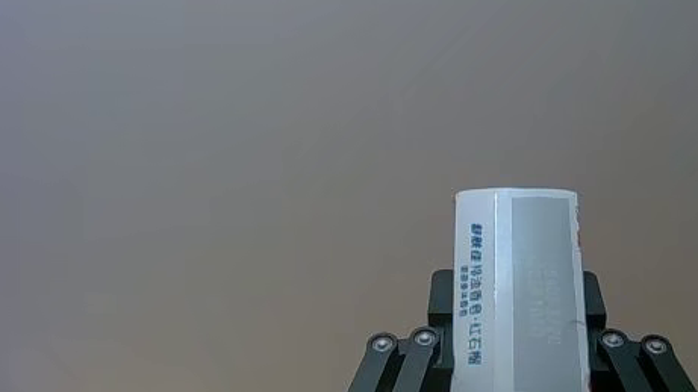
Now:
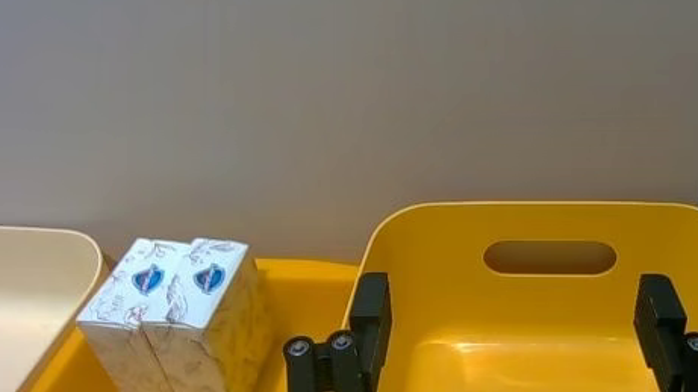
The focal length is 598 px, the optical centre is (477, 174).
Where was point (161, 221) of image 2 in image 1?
out of view
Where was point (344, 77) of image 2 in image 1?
hidden
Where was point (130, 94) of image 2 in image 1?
[315, 341]
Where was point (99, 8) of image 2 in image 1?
[320, 276]
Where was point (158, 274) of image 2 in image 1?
out of view
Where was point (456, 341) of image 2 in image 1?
out of view
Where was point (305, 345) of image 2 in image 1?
on the gripper
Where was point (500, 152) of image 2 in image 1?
out of view
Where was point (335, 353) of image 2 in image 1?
on the gripper
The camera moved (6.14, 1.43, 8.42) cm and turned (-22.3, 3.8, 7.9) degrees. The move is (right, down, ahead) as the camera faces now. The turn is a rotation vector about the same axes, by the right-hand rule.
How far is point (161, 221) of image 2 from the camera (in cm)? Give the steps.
Match in image 1: out of view, so can't triangulate
Depth ~ 39.5 cm
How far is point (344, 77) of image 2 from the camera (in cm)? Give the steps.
Match in image 1: hidden, so can't triangulate
Depth ~ 30.9 cm
